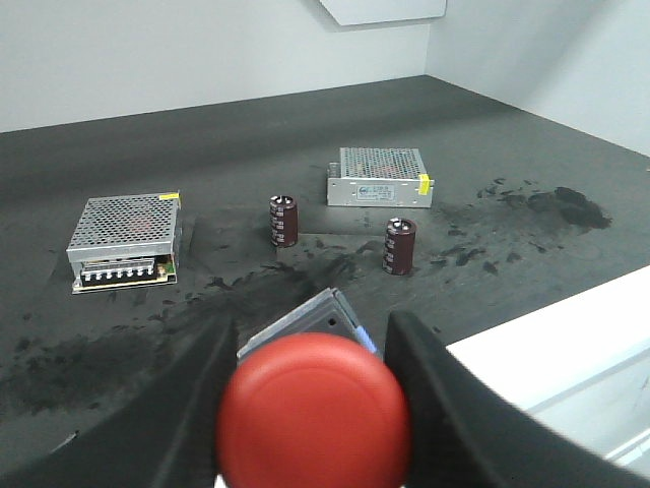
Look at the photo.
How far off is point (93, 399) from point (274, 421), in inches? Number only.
13.7
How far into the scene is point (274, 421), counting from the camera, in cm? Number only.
8.5
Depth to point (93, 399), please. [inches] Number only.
14.9
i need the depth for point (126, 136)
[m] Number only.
0.839
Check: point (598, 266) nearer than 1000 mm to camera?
yes
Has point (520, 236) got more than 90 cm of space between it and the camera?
no
